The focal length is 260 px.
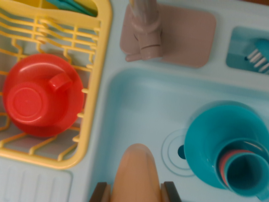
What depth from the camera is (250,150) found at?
0.890ft

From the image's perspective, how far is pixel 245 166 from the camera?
0.288 metres

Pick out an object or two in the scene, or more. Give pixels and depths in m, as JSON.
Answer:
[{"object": "red plastic cup", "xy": [41, 96], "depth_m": 0.275}, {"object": "teal cup", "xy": [246, 172], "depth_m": 0.282}, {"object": "light blue plastic toy sink", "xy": [138, 109], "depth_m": 0.319}, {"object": "yellow plastic dish rack", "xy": [94, 80], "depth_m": 0.254}, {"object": "round white drain", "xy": [172, 153], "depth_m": 0.319}, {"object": "teal plastic bowl", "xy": [215, 138], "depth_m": 0.306}]

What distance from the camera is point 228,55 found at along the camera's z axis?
11.44 inches

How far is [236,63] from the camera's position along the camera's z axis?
290 mm

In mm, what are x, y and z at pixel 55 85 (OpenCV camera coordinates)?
(-88, -20, 283)

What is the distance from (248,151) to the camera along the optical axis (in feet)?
0.810

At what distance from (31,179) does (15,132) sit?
7.4 centimetres

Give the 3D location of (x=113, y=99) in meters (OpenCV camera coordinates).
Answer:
(-0.025, -0.005, 0.287)

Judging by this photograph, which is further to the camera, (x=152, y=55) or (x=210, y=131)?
(x=210, y=131)

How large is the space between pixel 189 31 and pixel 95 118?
124mm

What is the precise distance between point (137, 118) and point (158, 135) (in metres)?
0.033

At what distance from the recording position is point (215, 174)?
1.001ft

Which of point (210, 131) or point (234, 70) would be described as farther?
point (210, 131)

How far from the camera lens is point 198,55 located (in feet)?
0.789

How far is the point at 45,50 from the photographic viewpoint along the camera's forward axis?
1.042 feet

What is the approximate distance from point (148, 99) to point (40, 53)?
139 mm

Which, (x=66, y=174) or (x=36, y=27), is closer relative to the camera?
(x=66, y=174)
